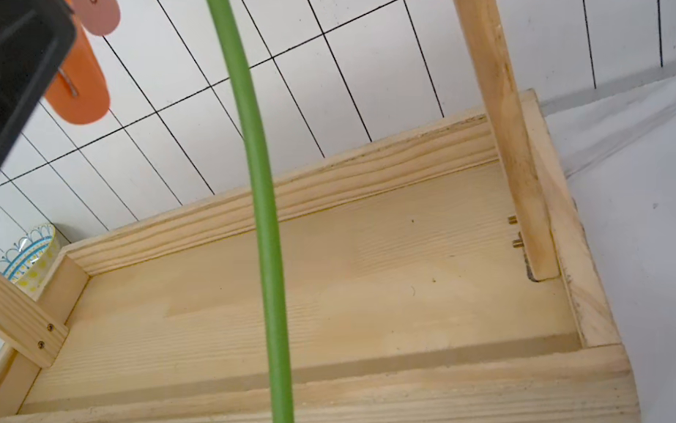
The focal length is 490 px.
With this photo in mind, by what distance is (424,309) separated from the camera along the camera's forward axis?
0.374 metres

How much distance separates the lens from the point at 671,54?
451 mm

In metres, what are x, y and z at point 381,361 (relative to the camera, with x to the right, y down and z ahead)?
(0.029, 0.100, 0.359)

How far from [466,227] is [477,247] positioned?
23mm

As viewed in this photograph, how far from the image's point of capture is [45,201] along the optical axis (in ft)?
2.155

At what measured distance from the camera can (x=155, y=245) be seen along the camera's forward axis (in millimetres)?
569

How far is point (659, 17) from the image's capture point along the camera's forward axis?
0.432 m

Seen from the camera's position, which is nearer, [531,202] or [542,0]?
[531,202]

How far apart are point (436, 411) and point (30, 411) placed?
17.31 inches

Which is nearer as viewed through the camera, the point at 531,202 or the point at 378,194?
the point at 531,202

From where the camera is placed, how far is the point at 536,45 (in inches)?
18.33

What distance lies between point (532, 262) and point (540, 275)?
11 mm

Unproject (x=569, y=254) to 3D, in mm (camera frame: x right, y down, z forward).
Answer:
(131, 23, 301)

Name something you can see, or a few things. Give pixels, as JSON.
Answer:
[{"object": "white tulip", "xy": [264, 193]}]

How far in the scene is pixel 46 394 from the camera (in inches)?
19.60

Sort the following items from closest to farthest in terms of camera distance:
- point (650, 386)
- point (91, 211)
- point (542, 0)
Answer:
point (650, 386) → point (542, 0) → point (91, 211)

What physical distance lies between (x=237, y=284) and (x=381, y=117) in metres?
0.221

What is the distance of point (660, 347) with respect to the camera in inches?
11.85
